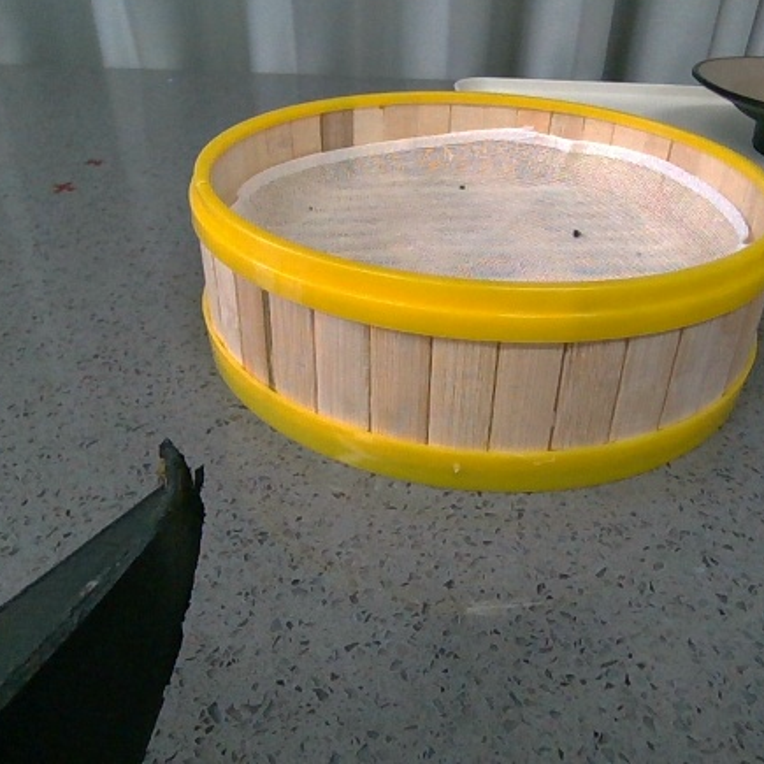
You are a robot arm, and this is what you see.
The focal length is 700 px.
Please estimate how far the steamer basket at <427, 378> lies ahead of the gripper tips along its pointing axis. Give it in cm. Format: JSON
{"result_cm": 8.6}
